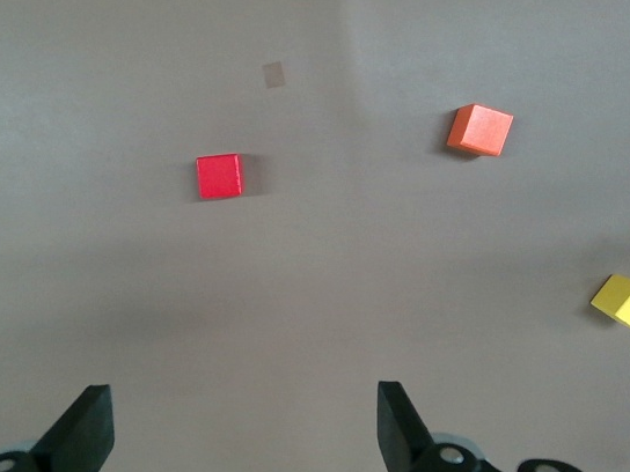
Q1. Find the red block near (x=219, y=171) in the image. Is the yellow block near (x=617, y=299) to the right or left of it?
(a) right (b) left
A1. (a)

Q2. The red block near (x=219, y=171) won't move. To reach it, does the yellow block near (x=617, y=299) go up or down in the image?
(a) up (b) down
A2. (a)

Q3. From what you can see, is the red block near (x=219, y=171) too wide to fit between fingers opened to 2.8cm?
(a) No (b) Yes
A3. (b)

